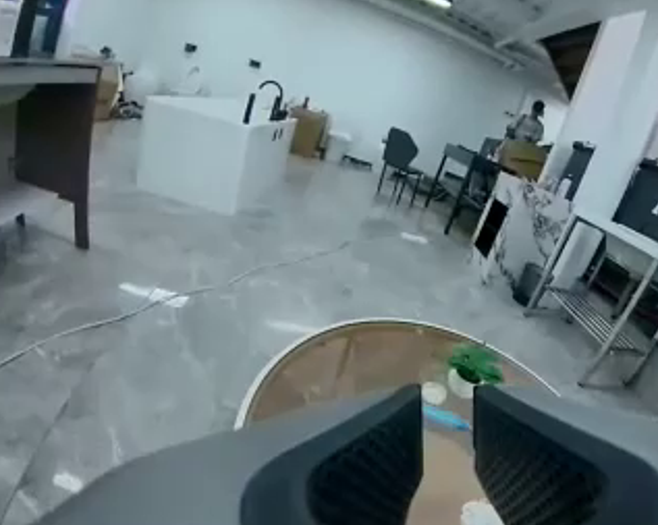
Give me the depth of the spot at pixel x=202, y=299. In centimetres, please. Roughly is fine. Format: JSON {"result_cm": 122}
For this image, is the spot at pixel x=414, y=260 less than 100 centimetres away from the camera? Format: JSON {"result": false}
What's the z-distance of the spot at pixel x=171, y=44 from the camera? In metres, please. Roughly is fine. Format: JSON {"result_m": 4.06}
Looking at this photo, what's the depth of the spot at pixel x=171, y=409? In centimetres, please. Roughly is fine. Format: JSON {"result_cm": 81}
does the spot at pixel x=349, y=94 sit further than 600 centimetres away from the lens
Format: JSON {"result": false}
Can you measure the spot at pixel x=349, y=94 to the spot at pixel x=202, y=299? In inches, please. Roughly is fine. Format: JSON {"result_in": 156}
